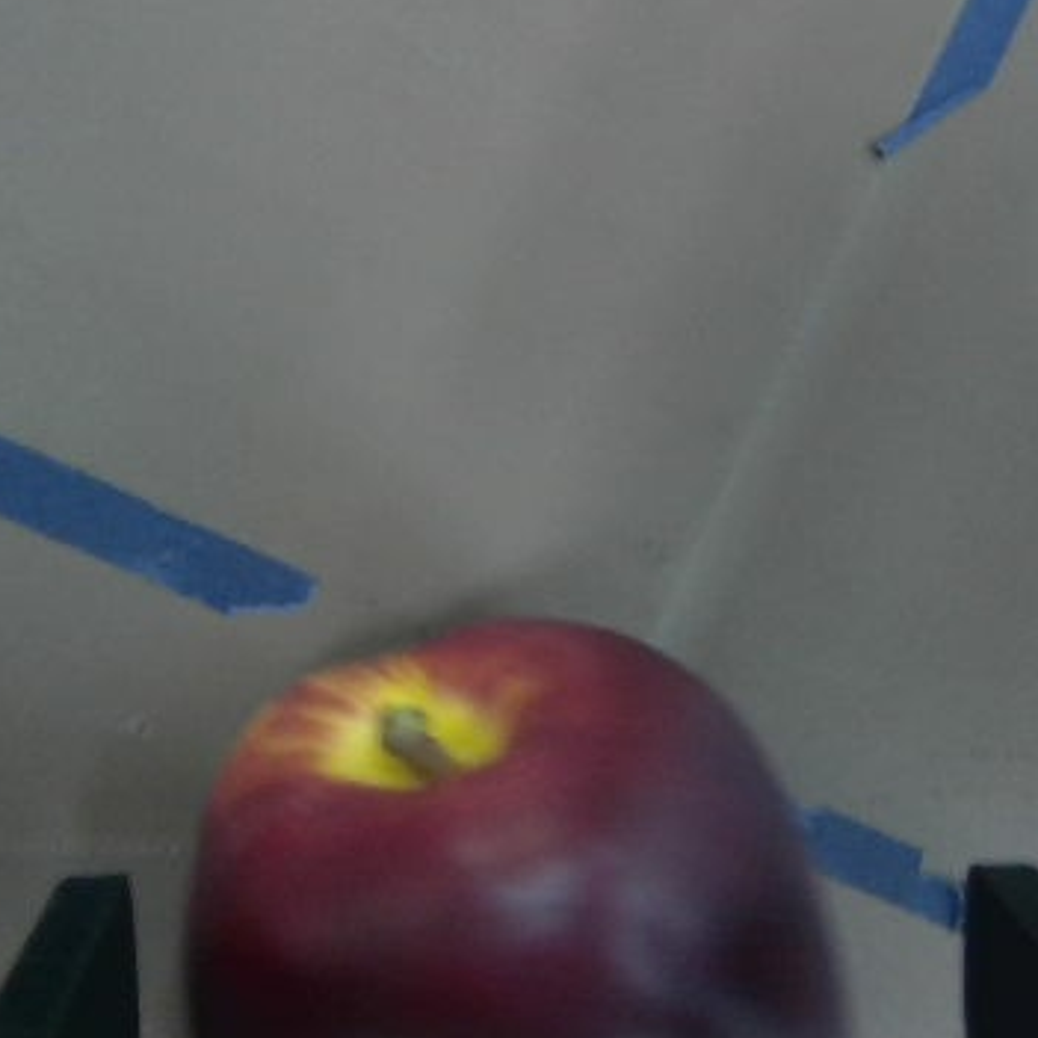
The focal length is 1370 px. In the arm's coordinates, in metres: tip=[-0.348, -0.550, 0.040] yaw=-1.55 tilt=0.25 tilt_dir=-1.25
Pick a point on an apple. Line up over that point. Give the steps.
Apple: pixel (516, 906)
Spot straight below the gripper: (525, 881)
Error right in the picture ~ -0.001 m
Error up in the picture ~ -0.003 m
Picture right, in the arm's axes = (cos(yaw), sin(yaw)) = (cos(-1.55), sin(-1.55)) = (0.021, -1.000)
Picture up, in the arm's axes = (-sin(yaw), cos(yaw)) = (1.000, 0.021)
Move = error right * picture right + error up * picture up = -0.001 * (0.021, -1.000) + (-0.003) * (1.000, 0.021) = (-0.003, 0.001) m
Goal = tip + move = (-0.348, -0.550) + (-0.003, 0.001) = (-0.351, -0.549) m
Distance to move = sqrt((-0.003)**2 + 0.001**2) = 0.003 m
Lined up before moving (within 0.02 m)? 0.003 < 0.02, so yes
